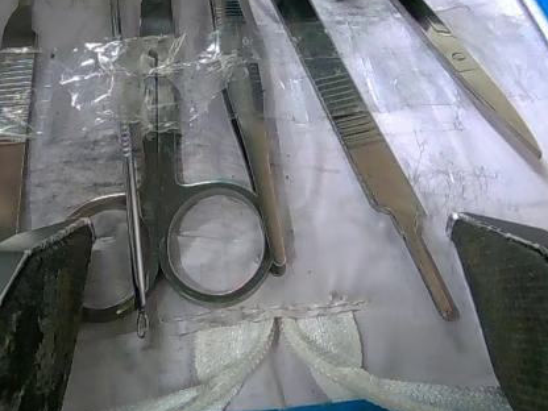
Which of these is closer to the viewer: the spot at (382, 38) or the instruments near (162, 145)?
the instruments near (162, 145)
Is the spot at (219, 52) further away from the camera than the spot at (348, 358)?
yes
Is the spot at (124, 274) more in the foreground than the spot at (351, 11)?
yes
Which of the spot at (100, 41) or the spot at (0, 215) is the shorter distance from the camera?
the spot at (0, 215)
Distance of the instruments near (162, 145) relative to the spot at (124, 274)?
3.0cm
